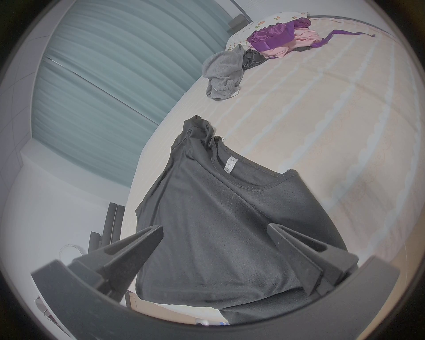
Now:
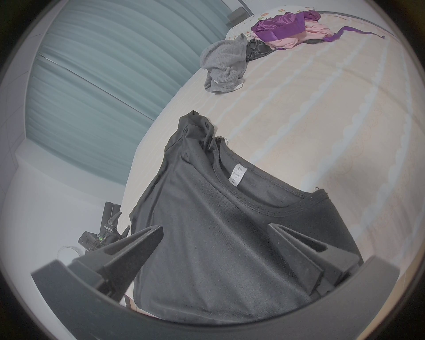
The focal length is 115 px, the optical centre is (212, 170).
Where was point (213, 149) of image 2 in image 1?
[212, 146]
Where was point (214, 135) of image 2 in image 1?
[213, 135]
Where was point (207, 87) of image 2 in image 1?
[208, 94]
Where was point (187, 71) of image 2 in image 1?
[189, 76]
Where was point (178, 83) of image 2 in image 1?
[182, 87]
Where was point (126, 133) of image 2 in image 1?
[131, 136]
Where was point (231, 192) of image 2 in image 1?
[226, 178]
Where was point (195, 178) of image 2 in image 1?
[197, 170]
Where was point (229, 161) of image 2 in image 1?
[224, 155]
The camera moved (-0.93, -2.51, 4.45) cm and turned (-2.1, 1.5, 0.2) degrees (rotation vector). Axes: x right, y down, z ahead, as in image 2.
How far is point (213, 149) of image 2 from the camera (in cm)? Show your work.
Same point in image 1: (212, 146)
Lens distortion: small
With the camera's turn undone = (212, 146) rotated by (2.1, -1.5, -0.2) degrees = (209, 142)
Shift in y = 142 - 149 = -7 px, too small to triangulate
Estimated depth ≈ 23.0 cm
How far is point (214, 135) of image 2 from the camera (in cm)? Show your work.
Same point in image 1: (213, 135)
Lens distortion: small
With the camera's turn undone = (213, 135) rotated by (2.1, -1.5, -0.2) degrees = (210, 130)
Shift in y = 130 - 135 = -5 px, too small to triangulate
Estimated depth ≈ 25.1 cm
